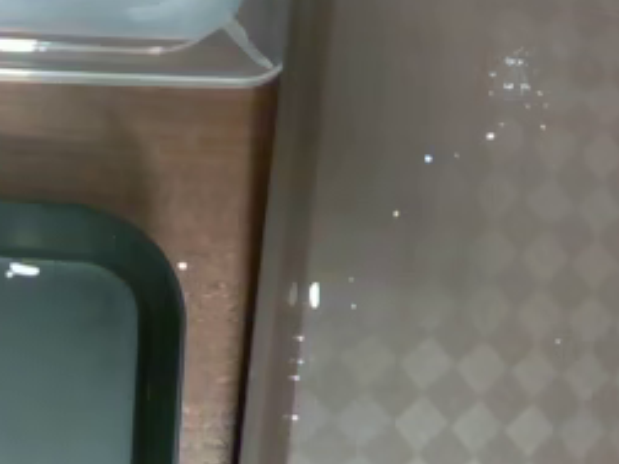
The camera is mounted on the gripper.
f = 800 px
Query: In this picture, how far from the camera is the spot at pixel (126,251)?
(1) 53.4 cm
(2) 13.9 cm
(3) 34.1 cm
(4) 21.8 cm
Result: (4) 21.8 cm
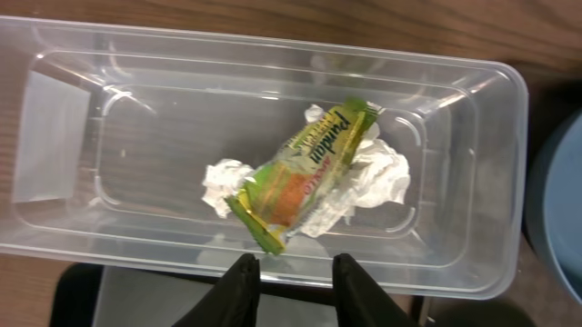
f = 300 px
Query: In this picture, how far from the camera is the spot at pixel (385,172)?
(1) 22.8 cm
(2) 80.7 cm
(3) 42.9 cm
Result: (1) 22.8 cm
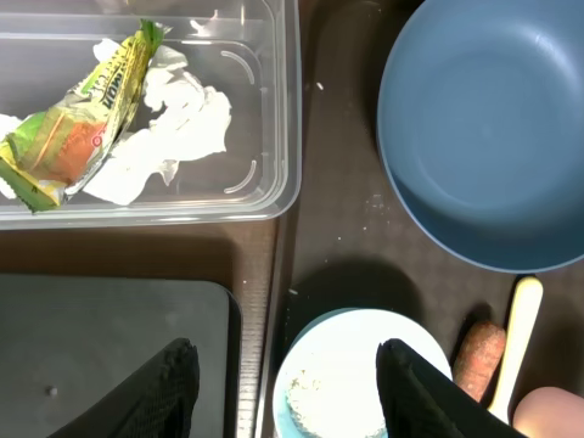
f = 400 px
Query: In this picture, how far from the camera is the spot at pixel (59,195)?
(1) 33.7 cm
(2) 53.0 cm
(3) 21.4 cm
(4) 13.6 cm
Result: (3) 21.4 cm
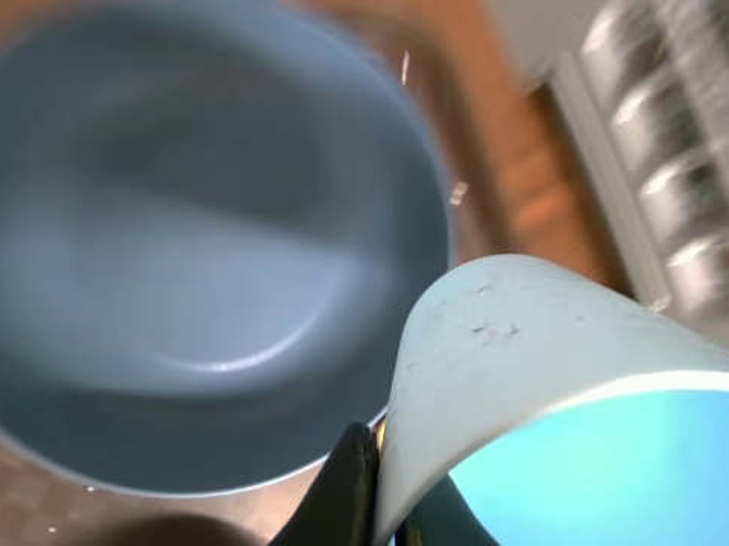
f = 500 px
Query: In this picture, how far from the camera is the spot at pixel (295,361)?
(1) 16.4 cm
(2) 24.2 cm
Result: (2) 24.2 cm
